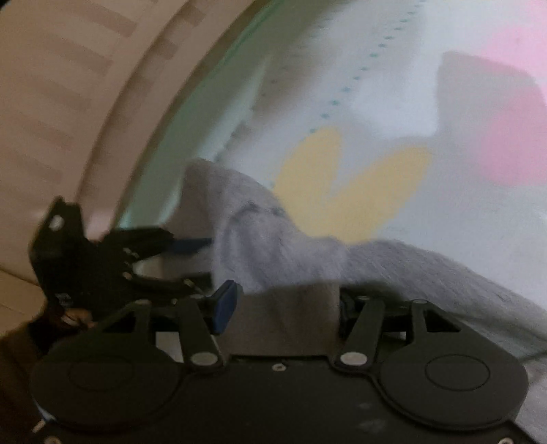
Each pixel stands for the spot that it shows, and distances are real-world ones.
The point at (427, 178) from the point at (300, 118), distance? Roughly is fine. 5 in
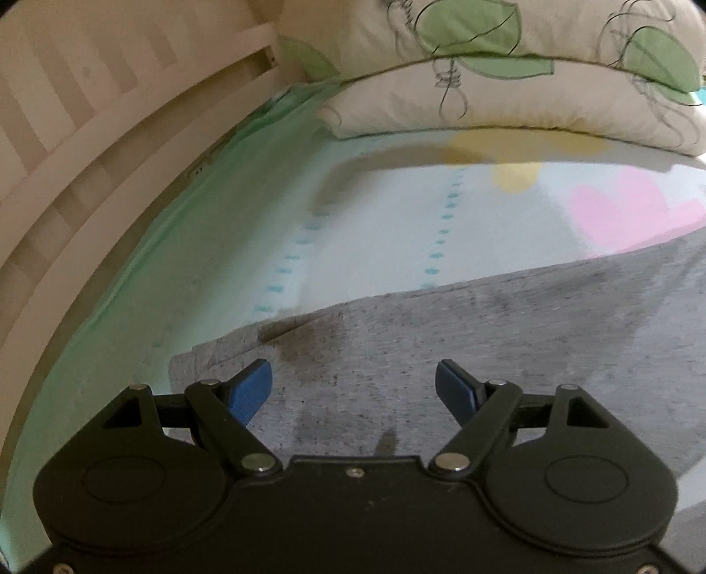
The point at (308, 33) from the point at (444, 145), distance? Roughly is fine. 10 in
